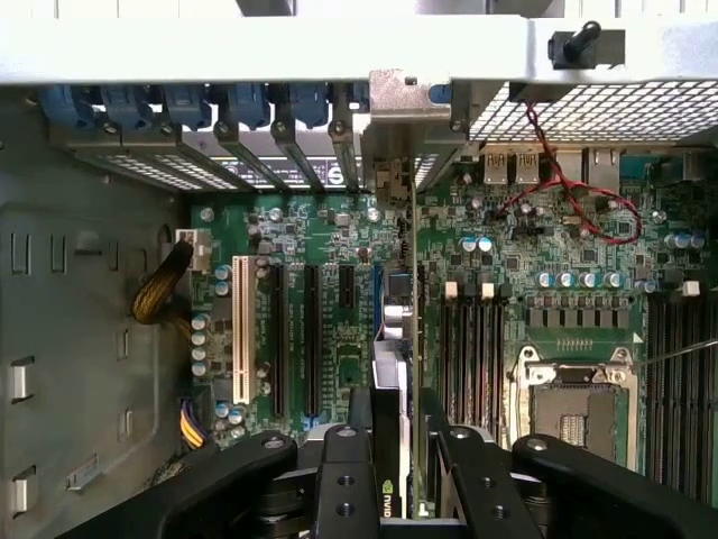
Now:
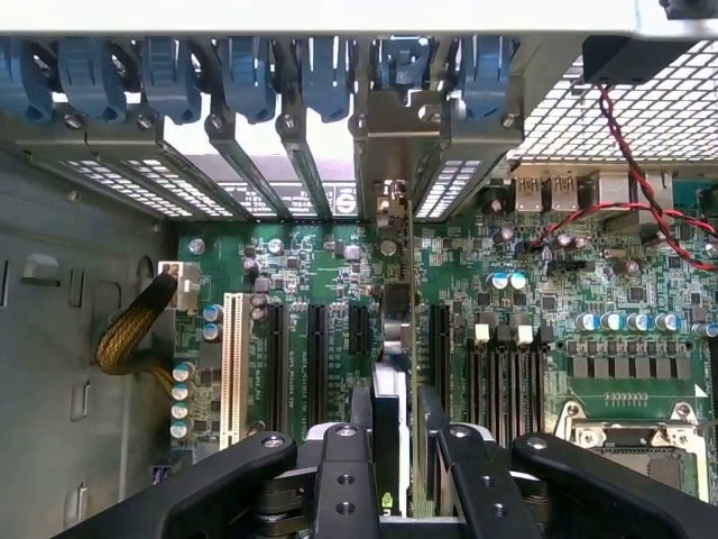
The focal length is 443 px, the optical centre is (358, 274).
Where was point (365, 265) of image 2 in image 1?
[353, 230]
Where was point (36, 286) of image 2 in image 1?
[85, 256]
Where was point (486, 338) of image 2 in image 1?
[455, 293]
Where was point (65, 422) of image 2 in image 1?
[112, 361]
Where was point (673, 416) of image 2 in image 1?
[613, 358]
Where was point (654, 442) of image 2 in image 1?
[594, 380]
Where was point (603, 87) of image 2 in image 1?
[527, 103]
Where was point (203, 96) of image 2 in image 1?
[212, 106]
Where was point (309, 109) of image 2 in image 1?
[296, 120]
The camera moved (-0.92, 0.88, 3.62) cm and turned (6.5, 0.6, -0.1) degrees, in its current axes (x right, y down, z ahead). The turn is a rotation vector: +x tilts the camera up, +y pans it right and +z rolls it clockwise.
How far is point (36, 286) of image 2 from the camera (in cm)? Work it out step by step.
In image 1: (85, 256)
Lens distortion: small
Corrected for the turn = (85, 256) rotated by (-6.5, -0.6, 0.1) degrees = (78, 306)
Disparity in x = 78 − 36 = 42 px
Pixels from centre = 78 − 358 = -280 px
Depth = (focal length × move right − pixels from centre × move ahead) / disparity = (443 × (-0.92) − (-280) × 3.62) / 42 = (-407.56 − (-1013.6)) / 42 = 606.04 / 42 = 14.4 cm
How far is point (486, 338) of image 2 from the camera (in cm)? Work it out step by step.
In image 1: (455, 293)
Lens distortion: small
Corrected for the turn = (455, 293) rotated by (-6.5, -0.6, 0.1) degrees = (451, 344)
Disparity in x = 451 − 486 = -35 px
Pixels from centre = 451 − 358 = 93 px
Depth = (focal length × move right − pixels from centre × move ahead) / disparity = (443 × (-0.92) − 93 × 3.62) / (-35) = (-407.56 − 336.66) / (-35) = -744.22 / (-35) = 21.3 cm
